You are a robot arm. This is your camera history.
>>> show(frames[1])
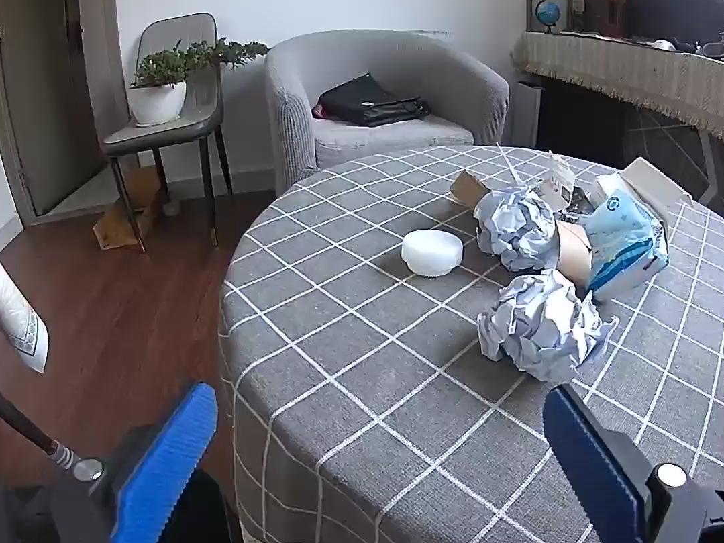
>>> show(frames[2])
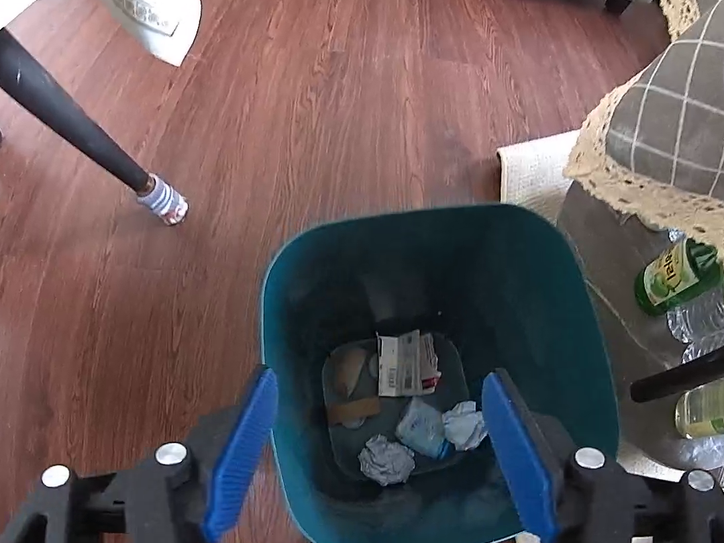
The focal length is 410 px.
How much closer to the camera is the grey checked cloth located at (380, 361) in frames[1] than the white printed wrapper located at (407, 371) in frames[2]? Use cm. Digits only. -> 30.1
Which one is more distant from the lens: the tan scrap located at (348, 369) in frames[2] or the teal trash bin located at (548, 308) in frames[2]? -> tan scrap
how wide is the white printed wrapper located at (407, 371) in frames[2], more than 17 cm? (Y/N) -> N.
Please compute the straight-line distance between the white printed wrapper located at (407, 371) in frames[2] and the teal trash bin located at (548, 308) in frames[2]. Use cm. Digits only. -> 23.2
